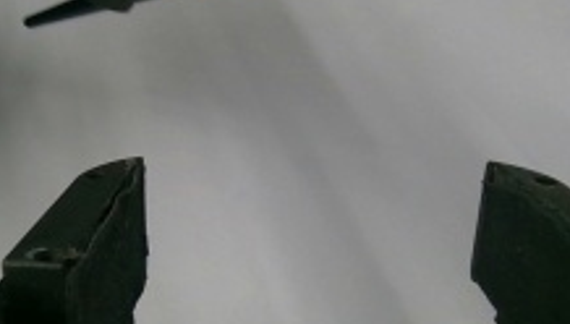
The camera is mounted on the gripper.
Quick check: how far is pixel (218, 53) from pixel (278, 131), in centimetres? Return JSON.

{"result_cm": 7}

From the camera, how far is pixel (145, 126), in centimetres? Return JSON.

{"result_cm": 28}

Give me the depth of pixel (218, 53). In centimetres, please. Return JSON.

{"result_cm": 30}

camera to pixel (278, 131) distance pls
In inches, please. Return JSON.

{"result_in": 10}

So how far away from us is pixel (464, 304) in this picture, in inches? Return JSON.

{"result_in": 8}

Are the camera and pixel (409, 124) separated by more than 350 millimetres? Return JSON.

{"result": false}

